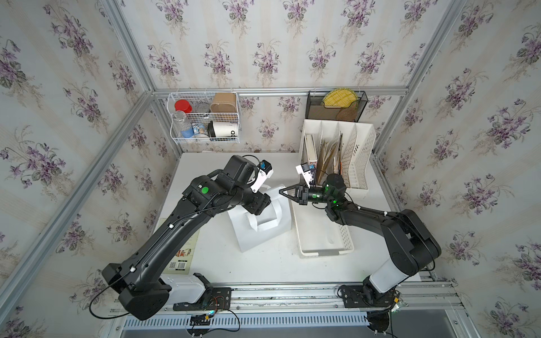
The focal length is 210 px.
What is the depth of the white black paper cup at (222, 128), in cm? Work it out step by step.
Physical size ~ 13.7 cm
Edges: (207, 128), (237, 128)
Apparent size = 237 - 207 = 30 px
Distance = focal length * physical size / apparent size = 210 * 13.7 / 30 = 95.9 cm
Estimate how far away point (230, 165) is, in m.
0.49
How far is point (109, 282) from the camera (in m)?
0.38
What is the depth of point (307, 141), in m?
0.93
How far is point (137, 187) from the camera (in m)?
0.89
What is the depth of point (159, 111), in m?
1.01
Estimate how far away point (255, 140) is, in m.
1.21
